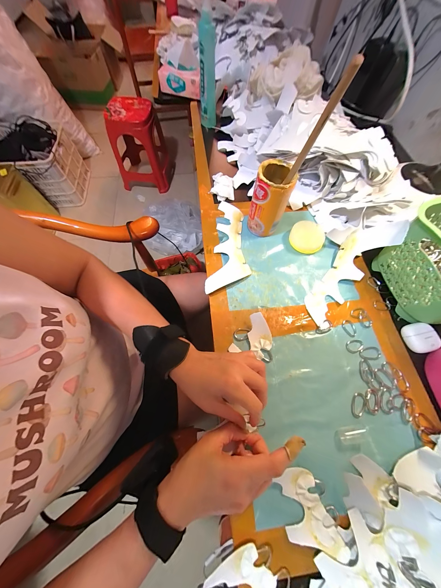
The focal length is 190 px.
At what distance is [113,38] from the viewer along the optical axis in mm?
1287

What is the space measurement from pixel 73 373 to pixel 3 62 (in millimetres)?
1557

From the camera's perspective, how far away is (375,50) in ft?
1.422

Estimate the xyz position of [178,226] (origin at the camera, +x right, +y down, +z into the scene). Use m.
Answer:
(-0.253, -0.403, 1.142)

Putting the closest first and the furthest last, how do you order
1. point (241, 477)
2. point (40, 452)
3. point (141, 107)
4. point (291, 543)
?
1. point (40, 452)
2. point (241, 477)
3. point (291, 543)
4. point (141, 107)

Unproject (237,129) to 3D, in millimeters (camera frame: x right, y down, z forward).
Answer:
(44, -430, 497)

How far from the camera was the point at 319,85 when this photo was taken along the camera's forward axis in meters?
0.444

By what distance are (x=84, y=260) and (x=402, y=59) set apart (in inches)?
28.81

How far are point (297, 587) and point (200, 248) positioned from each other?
1.227 m

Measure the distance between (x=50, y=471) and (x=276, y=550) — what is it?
268 millimetres

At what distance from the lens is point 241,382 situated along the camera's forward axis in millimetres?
223

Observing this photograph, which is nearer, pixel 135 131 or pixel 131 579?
pixel 131 579

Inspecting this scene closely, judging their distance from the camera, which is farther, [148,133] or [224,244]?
[148,133]

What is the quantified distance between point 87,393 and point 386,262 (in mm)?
505

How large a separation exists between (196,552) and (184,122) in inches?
100.83

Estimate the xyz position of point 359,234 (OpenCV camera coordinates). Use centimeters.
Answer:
(25.0, -10.7, 34.1)

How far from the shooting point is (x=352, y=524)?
0.737 ft

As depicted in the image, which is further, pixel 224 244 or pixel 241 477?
pixel 224 244

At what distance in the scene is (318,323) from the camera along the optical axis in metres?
0.330

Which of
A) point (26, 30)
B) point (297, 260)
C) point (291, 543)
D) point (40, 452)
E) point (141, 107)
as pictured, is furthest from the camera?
point (26, 30)

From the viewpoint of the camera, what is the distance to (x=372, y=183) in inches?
14.51

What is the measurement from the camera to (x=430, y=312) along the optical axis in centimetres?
29.2

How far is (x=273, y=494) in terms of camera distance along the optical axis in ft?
0.803
